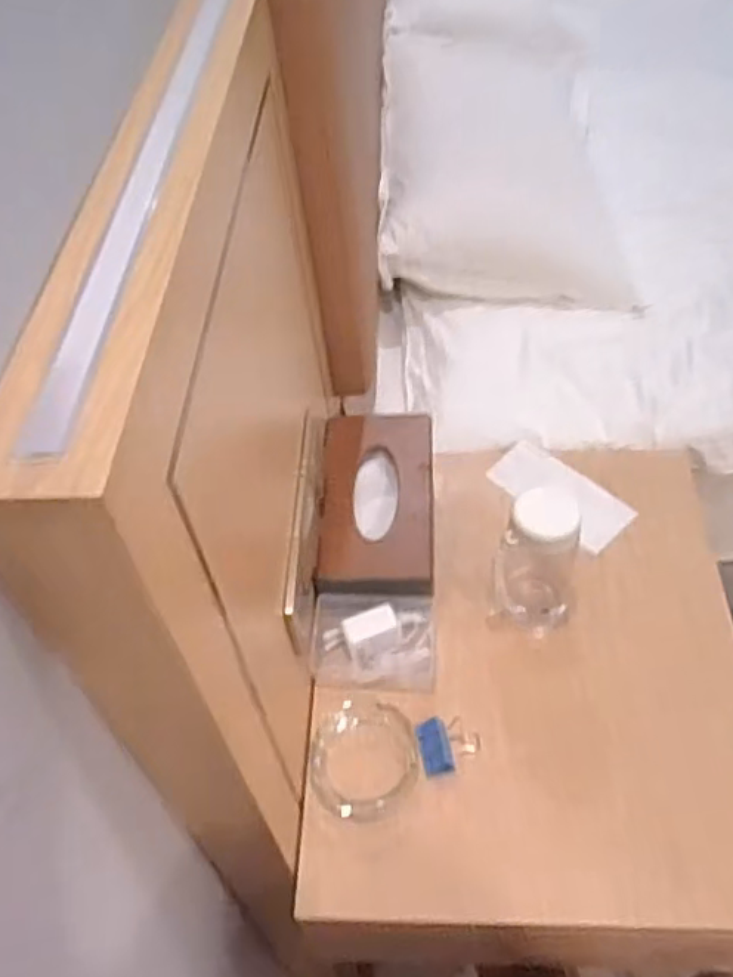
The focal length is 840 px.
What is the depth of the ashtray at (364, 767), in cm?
80.1
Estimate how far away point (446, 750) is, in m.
0.793
